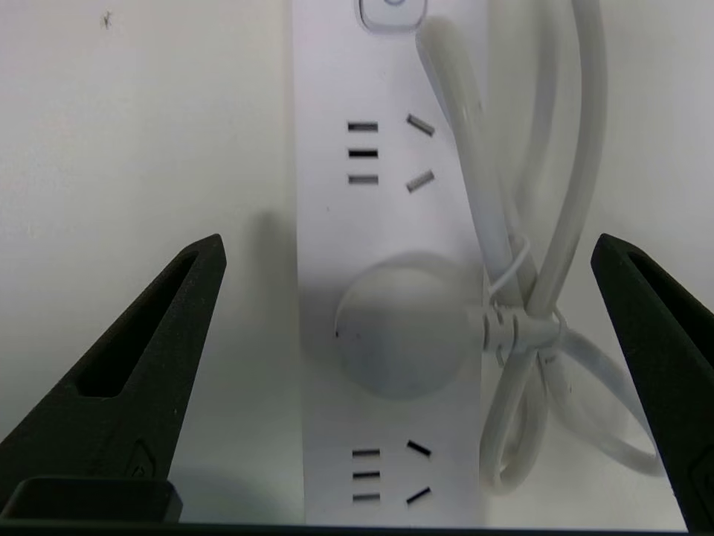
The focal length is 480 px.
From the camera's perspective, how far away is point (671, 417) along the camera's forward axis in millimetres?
83

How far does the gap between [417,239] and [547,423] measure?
96mm

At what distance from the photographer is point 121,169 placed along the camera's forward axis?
14.8 cm

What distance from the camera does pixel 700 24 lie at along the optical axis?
16.4 centimetres

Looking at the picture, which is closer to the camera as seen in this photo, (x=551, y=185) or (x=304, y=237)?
(x=304, y=237)

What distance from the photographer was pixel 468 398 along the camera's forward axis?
0.13 meters

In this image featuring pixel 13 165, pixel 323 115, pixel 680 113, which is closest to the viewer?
pixel 323 115

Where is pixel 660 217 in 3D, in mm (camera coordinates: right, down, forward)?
(109, -18, 170)

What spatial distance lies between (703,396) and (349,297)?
7.3 cm

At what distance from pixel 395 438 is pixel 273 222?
7.5 cm

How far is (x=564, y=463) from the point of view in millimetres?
178

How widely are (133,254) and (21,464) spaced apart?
0.320ft

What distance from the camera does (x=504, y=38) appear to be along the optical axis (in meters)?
0.16

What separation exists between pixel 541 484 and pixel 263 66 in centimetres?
17.5

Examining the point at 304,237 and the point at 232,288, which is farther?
the point at 232,288

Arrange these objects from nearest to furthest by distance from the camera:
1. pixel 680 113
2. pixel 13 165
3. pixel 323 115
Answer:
pixel 323 115 < pixel 13 165 < pixel 680 113

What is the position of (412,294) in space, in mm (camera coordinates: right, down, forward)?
(14, 6, 118)

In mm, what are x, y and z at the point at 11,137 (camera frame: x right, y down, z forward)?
(-104, -39, 146)

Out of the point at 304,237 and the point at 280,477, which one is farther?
the point at 280,477

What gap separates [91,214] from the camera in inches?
5.88

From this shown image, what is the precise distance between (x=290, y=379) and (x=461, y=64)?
108 millimetres

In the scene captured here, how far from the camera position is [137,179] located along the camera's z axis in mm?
149

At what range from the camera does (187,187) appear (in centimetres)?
15.0
